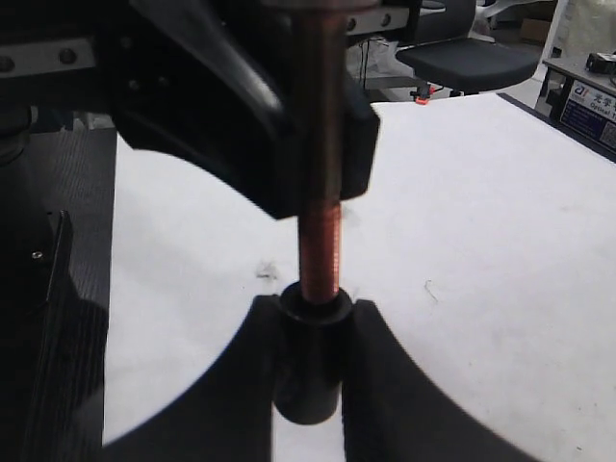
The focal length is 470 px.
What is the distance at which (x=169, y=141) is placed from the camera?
11.4cm

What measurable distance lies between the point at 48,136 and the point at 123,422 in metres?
0.455

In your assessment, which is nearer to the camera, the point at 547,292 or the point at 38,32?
the point at 38,32

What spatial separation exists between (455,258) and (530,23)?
11.764 feet

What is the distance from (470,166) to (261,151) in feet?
1.733

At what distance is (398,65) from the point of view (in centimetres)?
239.6

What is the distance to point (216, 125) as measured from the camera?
0.312 ft

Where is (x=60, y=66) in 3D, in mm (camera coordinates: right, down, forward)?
(-64, -36, 119)

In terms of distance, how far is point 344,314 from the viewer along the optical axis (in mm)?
108

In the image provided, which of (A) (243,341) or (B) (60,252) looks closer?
(A) (243,341)

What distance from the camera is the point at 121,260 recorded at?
1.350 feet

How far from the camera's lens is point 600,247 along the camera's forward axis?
444mm

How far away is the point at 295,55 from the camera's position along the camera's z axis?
7.9cm

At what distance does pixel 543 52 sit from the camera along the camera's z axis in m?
3.240

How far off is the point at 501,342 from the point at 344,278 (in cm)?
12.9

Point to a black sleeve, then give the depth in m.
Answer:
(310, 371), 0.112 m

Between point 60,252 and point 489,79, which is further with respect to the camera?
point 489,79

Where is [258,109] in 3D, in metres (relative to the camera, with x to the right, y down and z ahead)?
(-0.010, -0.018, 0.082)
